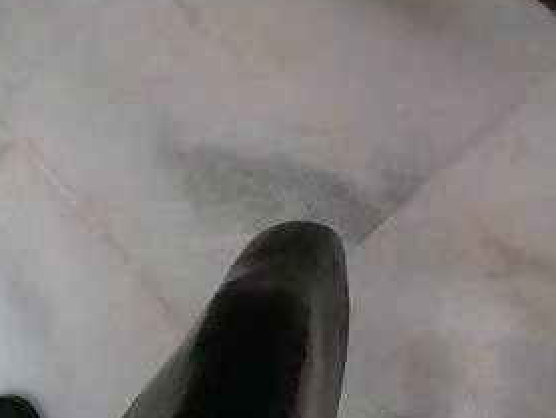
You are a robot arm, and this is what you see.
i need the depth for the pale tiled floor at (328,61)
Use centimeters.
Roughly 70.5 cm.
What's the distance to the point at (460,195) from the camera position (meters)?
0.665 m from the camera.
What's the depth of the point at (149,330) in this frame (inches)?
I'd say 27.2 in.
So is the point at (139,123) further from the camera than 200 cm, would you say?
Nope
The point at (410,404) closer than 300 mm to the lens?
Nope
